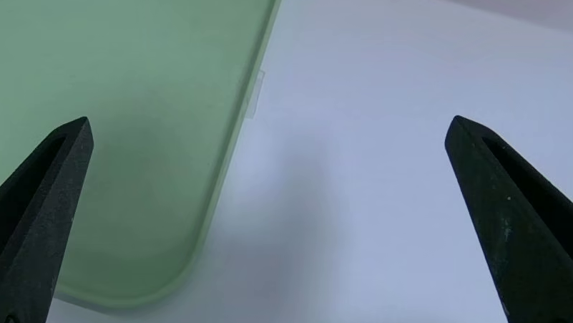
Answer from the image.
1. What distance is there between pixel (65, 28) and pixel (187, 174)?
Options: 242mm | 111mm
111mm
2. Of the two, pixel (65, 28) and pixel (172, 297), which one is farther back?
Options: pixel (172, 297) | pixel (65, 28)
pixel (65, 28)
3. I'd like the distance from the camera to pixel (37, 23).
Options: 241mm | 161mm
241mm
